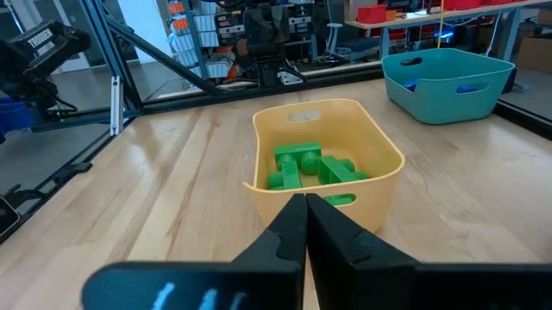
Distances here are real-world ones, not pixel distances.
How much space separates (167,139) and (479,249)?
0.51 m

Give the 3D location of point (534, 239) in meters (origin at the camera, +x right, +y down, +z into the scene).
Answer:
(0.218, 0.070, 0.233)

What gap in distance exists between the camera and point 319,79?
69.7 cm

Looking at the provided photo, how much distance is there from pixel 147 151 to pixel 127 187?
116 millimetres

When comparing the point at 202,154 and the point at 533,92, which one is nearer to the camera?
the point at 202,154

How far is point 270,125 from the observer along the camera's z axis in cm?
38.6

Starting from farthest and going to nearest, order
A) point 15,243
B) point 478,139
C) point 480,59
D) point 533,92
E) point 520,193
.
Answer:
point 533,92, point 480,59, point 478,139, point 15,243, point 520,193

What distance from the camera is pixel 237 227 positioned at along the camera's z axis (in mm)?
299

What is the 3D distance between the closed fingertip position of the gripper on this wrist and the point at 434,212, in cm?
22.7

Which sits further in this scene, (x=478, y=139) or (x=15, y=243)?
(x=478, y=139)

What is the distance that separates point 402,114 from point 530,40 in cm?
340.2

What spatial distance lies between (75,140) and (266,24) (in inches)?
21.10

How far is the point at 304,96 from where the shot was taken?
25.64 inches

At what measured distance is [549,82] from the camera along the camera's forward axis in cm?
249.3

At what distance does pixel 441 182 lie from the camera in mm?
315

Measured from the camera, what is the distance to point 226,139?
0.50 meters

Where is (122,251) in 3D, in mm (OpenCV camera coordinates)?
(-162, 100, 289)

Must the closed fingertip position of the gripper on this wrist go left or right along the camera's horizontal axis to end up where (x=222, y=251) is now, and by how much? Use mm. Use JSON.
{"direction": "left", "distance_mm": 63}

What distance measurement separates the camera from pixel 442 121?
429 mm

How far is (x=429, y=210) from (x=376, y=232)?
0.212 ft

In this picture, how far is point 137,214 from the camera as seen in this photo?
34.2 centimetres

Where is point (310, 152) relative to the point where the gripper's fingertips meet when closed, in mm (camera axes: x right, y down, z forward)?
(32, -23, 249)

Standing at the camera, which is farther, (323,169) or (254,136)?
(254,136)

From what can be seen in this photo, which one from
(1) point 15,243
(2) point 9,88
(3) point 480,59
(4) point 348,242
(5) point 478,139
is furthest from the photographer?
(2) point 9,88

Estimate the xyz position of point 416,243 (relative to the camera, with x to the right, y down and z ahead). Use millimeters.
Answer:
(125, 78, 247)

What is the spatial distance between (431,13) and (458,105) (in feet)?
7.45

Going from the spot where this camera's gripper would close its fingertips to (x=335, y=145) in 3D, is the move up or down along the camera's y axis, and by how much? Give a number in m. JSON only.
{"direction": "up", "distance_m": 0.034}
